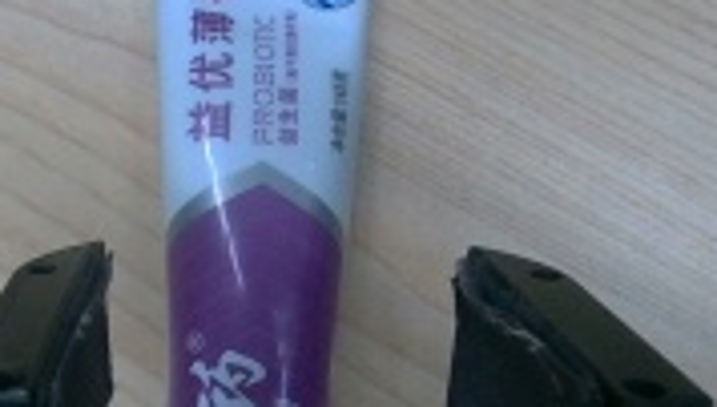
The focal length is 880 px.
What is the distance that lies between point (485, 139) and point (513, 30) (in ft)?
0.078

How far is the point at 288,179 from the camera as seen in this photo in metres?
0.158

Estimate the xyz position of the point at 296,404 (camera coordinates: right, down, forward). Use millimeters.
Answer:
(-11, 34, 146)

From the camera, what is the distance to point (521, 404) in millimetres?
90

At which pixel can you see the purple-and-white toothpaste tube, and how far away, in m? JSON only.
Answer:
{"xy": [251, 356], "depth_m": 0.146}

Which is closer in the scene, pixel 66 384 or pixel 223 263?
pixel 66 384

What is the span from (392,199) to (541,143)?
0.106ft

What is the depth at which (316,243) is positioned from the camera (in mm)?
157

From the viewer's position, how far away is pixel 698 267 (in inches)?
7.39

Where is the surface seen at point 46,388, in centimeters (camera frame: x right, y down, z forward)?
(-2.7, 1.6, 7.2)

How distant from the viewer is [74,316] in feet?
0.281

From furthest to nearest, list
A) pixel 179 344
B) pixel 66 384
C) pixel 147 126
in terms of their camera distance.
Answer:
pixel 147 126
pixel 179 344
pixel 66 384

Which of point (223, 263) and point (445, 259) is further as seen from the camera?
point (445, 259)

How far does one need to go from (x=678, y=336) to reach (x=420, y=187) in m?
0.058

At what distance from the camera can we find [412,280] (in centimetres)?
17.8

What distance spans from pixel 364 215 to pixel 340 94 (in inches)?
1.02

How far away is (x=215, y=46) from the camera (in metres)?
0.165

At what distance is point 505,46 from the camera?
191 mm
